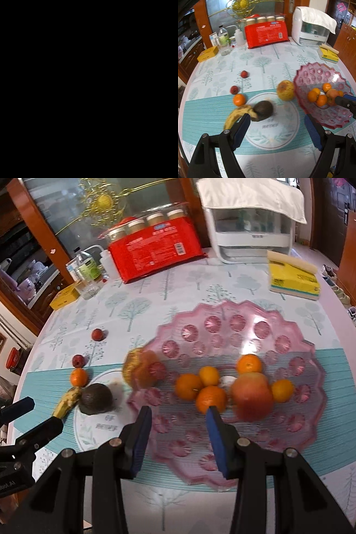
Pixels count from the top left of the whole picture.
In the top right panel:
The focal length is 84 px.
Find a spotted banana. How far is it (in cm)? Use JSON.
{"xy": [235, 117], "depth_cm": 23.8}
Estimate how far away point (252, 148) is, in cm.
21.7
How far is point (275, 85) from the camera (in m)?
0.337
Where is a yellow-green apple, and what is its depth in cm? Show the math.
Location: (285, 90)
Edge pixels: (284, 80), (285, 101)
Span in the image = √((285 - 284)² + (101 - 80)²) = 21 px
Real span ≈ 7.0 cm
Depth = focal length · real span / span in the image = 84 · 7.0 / 21 = 28.0 cm
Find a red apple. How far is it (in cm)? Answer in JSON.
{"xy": [332, 97], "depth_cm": 25.6}
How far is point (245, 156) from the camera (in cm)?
20.1
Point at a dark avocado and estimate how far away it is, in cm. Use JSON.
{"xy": [263, 110], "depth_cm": 23.6}
